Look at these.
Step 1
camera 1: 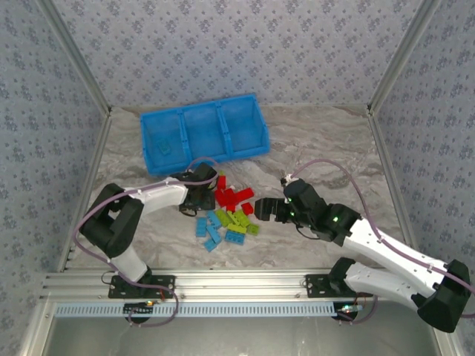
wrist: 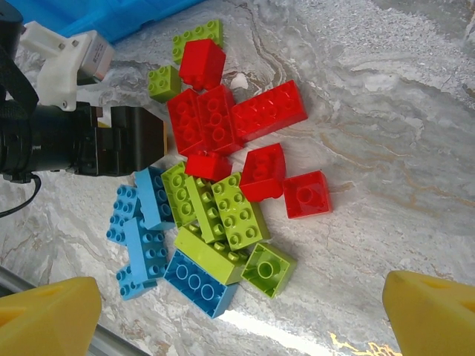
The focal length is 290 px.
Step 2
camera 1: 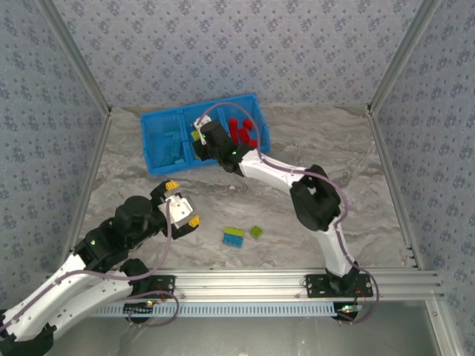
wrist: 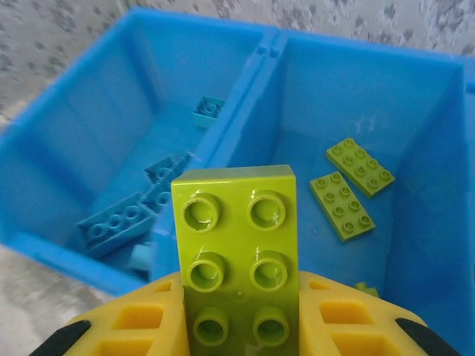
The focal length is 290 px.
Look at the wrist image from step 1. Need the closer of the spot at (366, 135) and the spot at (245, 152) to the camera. the spot at (366, 135)
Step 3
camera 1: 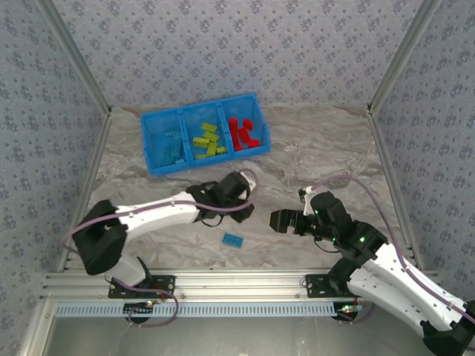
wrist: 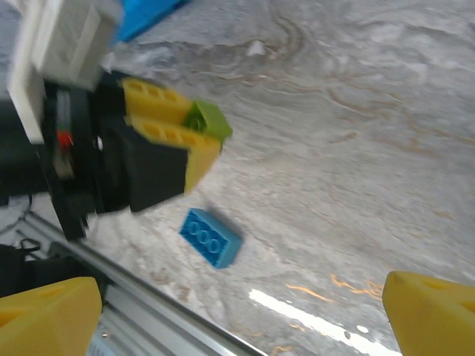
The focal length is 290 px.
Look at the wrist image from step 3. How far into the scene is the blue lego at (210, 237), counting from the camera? 28.3 centimeters
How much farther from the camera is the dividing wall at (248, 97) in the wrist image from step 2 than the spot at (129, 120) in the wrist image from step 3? 4.4 centimeters
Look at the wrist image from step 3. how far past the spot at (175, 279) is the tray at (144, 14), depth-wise 7.8 centimeters
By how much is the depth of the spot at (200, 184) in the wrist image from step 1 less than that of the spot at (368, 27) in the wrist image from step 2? 7.3 centimeters
